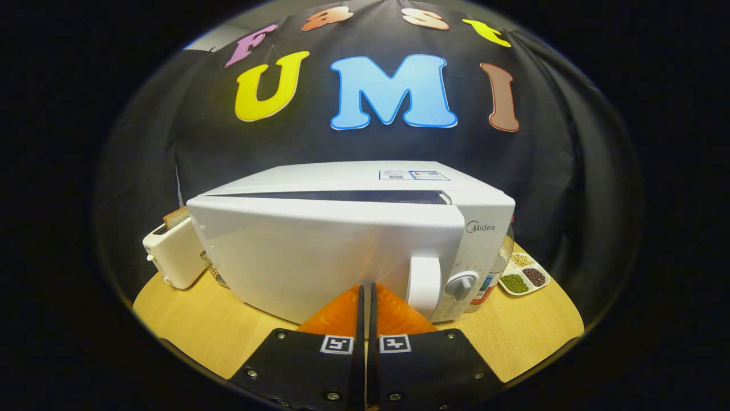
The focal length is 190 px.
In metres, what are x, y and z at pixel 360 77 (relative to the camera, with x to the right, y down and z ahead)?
(-0.029, -0.446, 0.402)

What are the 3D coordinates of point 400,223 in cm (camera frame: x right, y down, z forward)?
(1.8, 0.7, 11.1)

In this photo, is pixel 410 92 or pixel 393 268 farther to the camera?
pixel 410 92

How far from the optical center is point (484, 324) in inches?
8.34

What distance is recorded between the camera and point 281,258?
0.146 meters

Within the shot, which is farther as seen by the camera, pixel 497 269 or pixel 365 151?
pixel 365 151

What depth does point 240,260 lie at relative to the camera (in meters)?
0.166

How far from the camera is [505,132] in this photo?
41.5 centimetres

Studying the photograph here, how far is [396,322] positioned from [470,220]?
0.105 m

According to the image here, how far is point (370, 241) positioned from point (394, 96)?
0.497m

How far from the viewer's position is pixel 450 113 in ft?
1.379

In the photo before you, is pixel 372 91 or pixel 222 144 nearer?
pixel 372 91

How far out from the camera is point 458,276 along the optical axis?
169 mm

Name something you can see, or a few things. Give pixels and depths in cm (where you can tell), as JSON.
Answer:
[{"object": "toaster", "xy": [174, 251]}, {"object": "microwave door", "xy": [319, 257], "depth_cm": 13.5}, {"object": "table", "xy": [188, 319]}]

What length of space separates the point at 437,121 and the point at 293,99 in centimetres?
43.6

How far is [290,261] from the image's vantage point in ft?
0.475

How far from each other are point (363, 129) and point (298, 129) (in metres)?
0.199

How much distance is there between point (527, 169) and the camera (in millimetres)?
443
